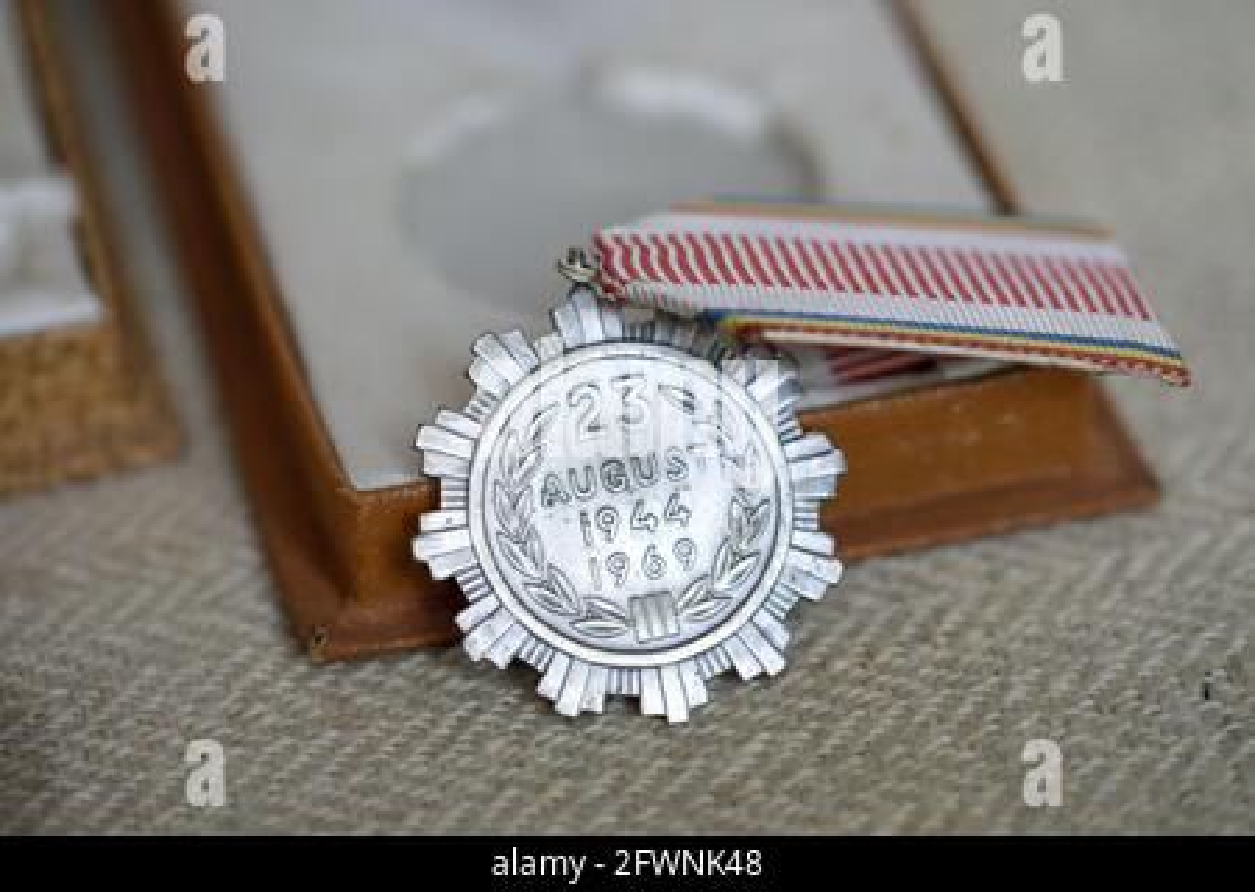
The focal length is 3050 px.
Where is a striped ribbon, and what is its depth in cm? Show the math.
Location: (896, 282)
Edge pixels: (595, 249), (1158, 321)
Size in pixels = sqrt((1158 - 595)^2 + (321 - 249)^2) = 568 px
Real size: about 4.9 cm
Depth = focal length * real size / size in pixels = 3050 * 4.9 / 568 = 26.3 cm
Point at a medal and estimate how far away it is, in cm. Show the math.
Location: (626, 508)
Edge pixels: (469, 374), (787, 636)
Size in pixels = sqrt((787 - 469)^2 + (636 - 374)^2) = 412 px
Real size: about 3.5 cm
Depth = focal length * real size / size in pixels = 3050 * 3.5 / 412 = 25.9 cm
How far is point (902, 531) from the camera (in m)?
0.28
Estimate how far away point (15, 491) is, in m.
0.28
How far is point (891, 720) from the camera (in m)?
0.26
